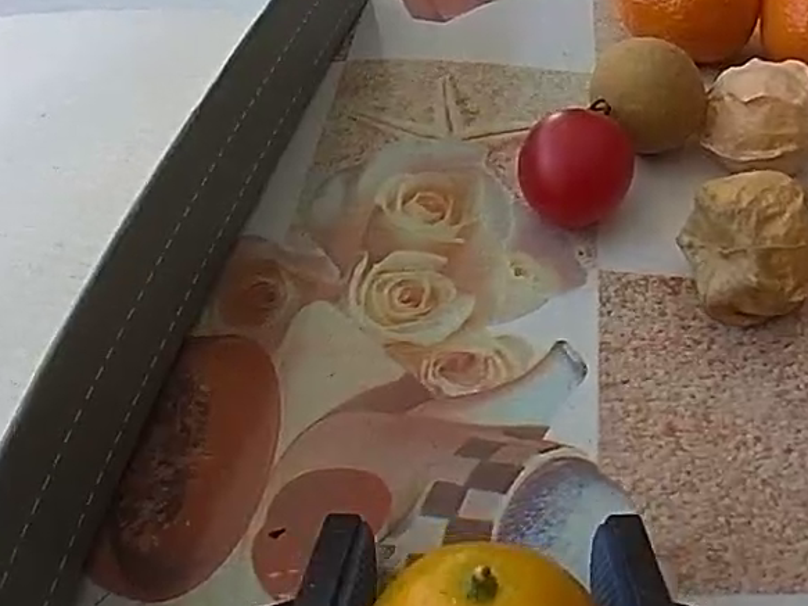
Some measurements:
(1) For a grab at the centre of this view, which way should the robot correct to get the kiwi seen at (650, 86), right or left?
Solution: right
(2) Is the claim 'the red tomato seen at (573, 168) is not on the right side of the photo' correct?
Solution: no
